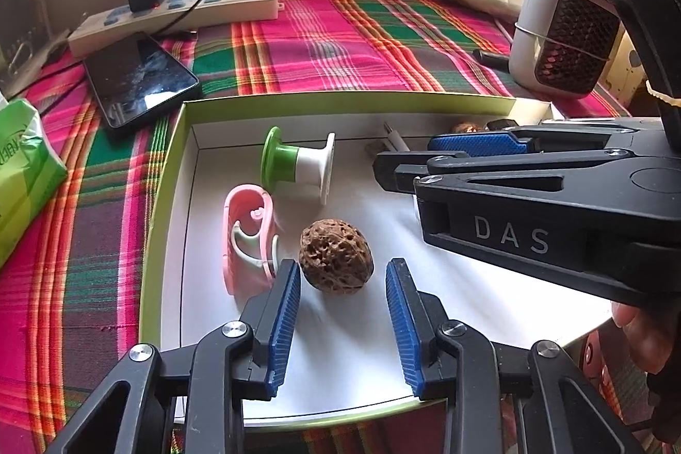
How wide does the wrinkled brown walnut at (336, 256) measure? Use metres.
0.028 m
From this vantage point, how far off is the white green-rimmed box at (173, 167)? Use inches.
5.0 in
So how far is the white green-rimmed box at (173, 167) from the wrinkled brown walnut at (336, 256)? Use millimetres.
82 mm
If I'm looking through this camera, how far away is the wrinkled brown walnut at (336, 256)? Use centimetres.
11.5 cm
